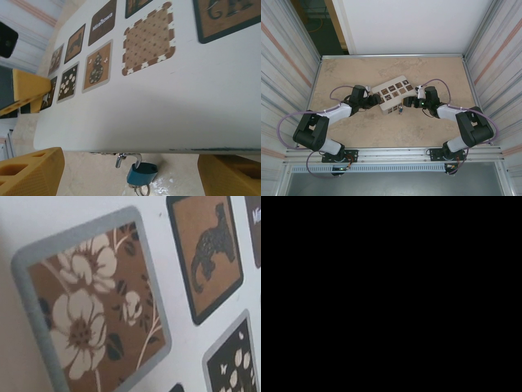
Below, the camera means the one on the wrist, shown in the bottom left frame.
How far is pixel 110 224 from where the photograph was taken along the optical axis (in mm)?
78

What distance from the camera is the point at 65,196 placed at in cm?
6.8

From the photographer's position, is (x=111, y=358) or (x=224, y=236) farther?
(x=224, y=236)

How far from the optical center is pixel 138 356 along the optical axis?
0.084 m

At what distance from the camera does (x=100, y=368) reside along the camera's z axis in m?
0.073

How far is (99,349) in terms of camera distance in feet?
0.241

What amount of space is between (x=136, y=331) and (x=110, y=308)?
0.011m

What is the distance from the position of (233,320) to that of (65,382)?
77mm

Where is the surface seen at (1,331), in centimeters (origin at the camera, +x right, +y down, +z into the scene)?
(-2.6, 0.8, 6.8)

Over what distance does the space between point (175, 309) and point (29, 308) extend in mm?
47

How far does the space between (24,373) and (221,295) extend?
7.4cm

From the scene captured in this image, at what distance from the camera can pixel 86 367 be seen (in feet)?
0.231

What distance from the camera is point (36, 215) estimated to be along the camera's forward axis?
0.062 m

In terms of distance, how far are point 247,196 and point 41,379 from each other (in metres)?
0.107

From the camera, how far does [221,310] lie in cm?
12.0

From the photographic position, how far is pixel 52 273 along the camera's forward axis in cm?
6.4

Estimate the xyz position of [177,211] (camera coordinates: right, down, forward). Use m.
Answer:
(0.012, -0.022, 0.100)

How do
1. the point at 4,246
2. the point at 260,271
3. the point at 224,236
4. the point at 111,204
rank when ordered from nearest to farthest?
the point at 4,246
the point at 111,204
the point at 224,236
the point at 260,271

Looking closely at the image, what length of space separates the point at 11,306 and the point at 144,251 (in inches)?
1.47

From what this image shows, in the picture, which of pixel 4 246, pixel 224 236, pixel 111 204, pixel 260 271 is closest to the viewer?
pixel 4 246

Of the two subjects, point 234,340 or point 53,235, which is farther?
point 234,340

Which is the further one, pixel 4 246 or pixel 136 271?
pixel 136 271

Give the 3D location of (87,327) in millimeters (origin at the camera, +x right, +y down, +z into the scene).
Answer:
(-9, 7, 71)
